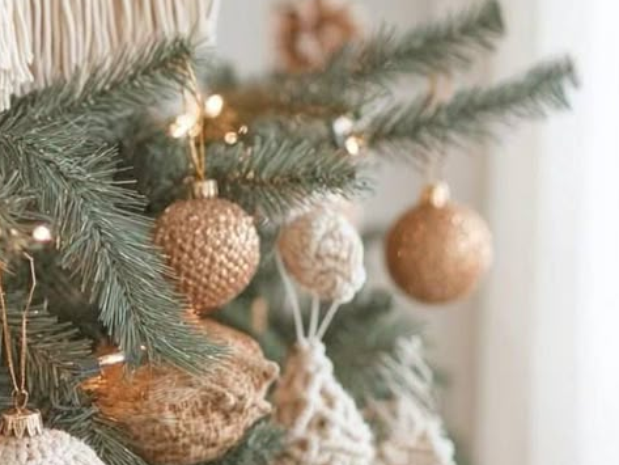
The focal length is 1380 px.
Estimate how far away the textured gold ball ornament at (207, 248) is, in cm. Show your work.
Edge pixels: (168, 206), (244, 290)
Physical size: about 6.0 cm
Apparent size = sqrt((244 - 168)^2 + (290 - 206)^2) = 113 px
Depth = focal length * physical size / apparent size = 1380 * 6.0 / 113 = 73.3 cm
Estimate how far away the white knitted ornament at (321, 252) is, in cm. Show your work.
Edge pixels: (328, 199), (328, 304)
Physical size: about 6.0 cm
Apparent size = 304 - 199 = 105 px
Depth = focal length * physical size / apparent size = 1380 * 6.0 / 105 = 78.9 cm
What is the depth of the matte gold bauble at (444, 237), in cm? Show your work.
Edge pixels: (478, 213), (400, 293)
Physical size: about 7.7 cm
Apparent size = sqrt((478 - 400)^2 + (293 - 213)^2) = 112 px
Depth = focal length * physical size / apparent size = 1380 * 7.7 / 112 = 94.9 cm
